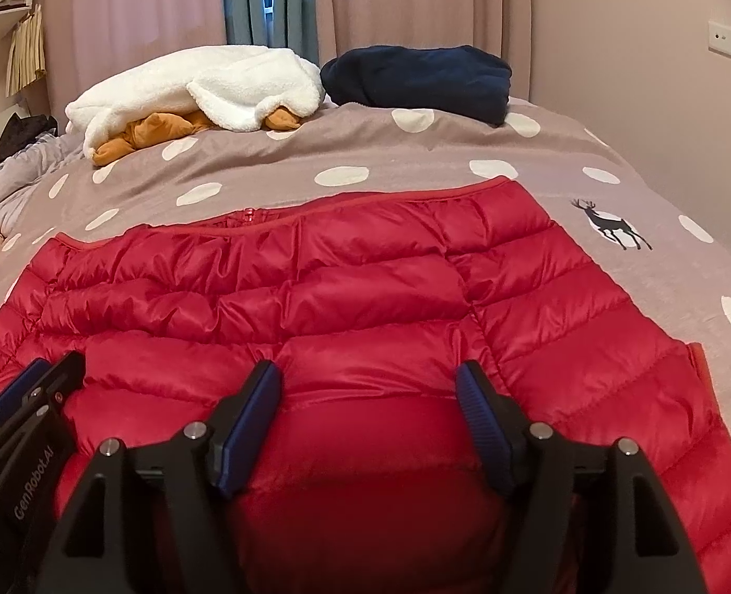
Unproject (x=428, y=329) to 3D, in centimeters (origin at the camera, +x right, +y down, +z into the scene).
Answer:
(2.5, 1.3, 12.6)

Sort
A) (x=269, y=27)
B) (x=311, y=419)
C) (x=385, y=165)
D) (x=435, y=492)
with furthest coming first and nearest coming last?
(x=269, y=27) > (x=385, y=165) > (x=311, y=419) > (x=435, y=492)

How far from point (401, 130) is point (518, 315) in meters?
0.39

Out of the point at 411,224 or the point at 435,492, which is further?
the point at 411,224

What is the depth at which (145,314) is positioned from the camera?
113 mm

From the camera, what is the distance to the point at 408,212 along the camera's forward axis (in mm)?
148

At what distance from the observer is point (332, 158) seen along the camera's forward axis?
41.6 centimetres

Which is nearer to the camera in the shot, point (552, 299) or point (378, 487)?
point (378, 487)

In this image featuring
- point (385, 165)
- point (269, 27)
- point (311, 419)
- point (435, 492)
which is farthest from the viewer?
point (269, 27)

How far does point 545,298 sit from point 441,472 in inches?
3.37

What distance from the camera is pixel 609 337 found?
100mm

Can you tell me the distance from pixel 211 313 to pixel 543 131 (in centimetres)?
54.9

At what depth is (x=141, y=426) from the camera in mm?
84

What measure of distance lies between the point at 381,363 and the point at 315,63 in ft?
4.07

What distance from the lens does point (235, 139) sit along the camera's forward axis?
41.2cm

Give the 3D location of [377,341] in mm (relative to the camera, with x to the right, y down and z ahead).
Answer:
(4, 17, 120)

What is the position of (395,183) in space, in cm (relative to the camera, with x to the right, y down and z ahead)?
(3.3, -12.6, 34.1)

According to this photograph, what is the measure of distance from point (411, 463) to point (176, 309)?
108 millimetres

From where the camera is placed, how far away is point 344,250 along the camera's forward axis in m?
0.14

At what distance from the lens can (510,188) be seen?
0.16m

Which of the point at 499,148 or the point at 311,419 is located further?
the point at 499,148

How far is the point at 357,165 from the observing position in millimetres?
388

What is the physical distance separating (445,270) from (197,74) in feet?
1.94
